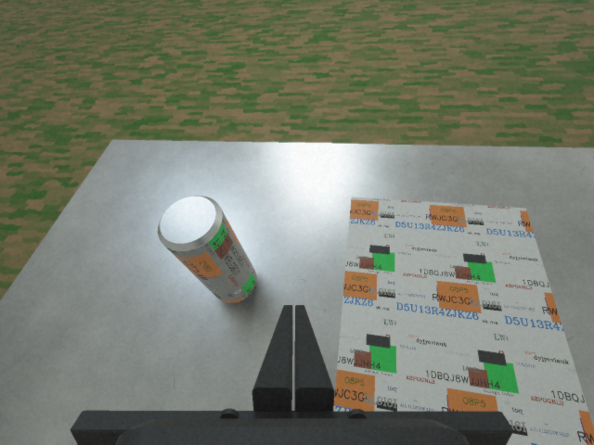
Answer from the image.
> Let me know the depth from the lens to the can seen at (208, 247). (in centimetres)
22.7
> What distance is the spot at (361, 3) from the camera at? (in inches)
86.2
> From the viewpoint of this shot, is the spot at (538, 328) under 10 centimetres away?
no
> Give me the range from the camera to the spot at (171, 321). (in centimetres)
32.5
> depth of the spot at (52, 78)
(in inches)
80.9
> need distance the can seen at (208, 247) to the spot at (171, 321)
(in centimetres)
15.2
